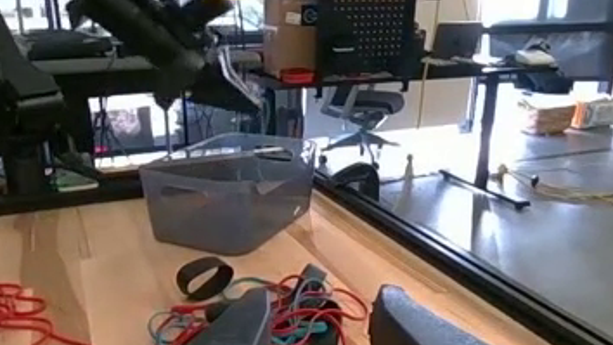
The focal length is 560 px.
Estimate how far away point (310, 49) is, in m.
2.48
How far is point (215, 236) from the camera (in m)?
0.57
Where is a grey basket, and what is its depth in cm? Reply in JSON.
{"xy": [225, 189], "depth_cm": 54.5}
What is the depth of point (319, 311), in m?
0.42
